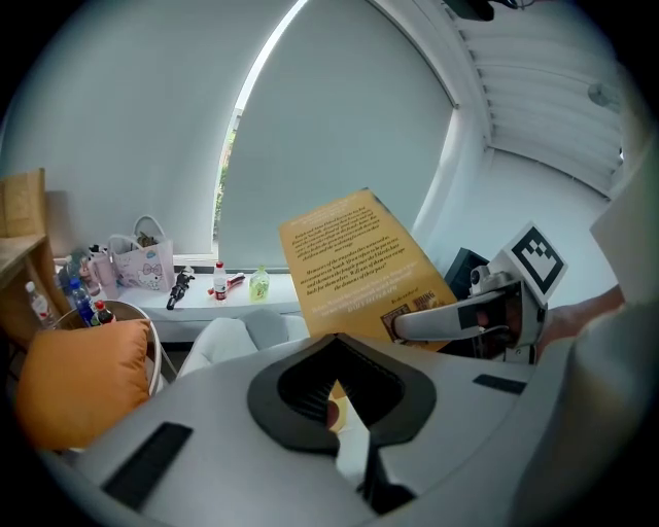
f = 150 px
How far does the camera sit from the spot at pixel [287, 308]? I need it in cm. No need to be exact. Write numbers in words.
Eighty-nine centimetres.

Say how far the spot at pixel [287, 308] is from the spot at pixel [242, 351]. I need it in cm. No need to be exact. Write numbers in words.
Forty-three centimetres.

Which one is less deep in the scene, the spot at pixel [242, 351] or the spot at pixel [210, 240]?
The spot at pixel [242, 351].

What's the extra depth of the spot at pixel [428, 236] beyond the spot at pixel [206, 236]? I need it in cm. No need to be exact. Write numbers in words.
Eighty-one centimetres.

Depth check: which is nearer the camera, the spot at pixel [426, 300] or the spot at pixel [363, 133]?
The spot at pixel [426, 300].

Give me the direct distance from the spot at pixel [363, 133] to the spot at pixel [426, 300]. I need it in cm. No need to be exact. Write numbers in words.
One hundred six centimetres.

